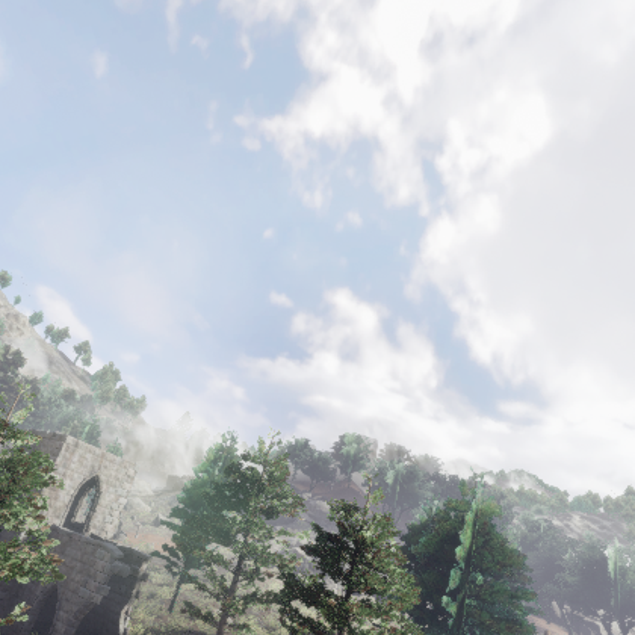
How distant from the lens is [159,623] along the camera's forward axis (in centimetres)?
2798

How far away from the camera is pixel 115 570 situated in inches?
884

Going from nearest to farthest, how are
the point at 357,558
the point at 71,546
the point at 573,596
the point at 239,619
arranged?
the point at 357,558 → the point at 71,546 → the point at 239,619 → the point at 573,596

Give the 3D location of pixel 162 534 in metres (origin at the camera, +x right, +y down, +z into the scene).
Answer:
(-19.39, 26.89, 58.02)

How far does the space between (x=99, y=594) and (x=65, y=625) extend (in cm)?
206

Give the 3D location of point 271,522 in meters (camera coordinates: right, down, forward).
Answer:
(-8.14, 33.97, 79.31)

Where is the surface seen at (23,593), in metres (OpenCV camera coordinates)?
(-15.04, 14.11, 23.31)

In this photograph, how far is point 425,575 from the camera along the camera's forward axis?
24890mm

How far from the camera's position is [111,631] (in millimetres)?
23773

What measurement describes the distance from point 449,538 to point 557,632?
55916mm

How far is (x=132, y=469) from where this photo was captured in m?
30.3

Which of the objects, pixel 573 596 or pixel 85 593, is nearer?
pixel 85 593

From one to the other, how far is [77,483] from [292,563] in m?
13.3

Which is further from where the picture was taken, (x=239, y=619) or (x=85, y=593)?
(x=239, y=619)

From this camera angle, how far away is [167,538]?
184 feet

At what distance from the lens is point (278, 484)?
25.6 metres

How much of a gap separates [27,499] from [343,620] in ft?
32.8

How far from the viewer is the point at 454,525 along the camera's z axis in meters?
25.5

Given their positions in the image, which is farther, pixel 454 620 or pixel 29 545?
pixel 454 620

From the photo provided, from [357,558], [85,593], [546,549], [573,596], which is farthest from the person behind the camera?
[546,549]

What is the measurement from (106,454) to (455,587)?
20.4 metres

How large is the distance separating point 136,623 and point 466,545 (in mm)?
19127

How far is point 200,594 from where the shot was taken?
34.6 metres
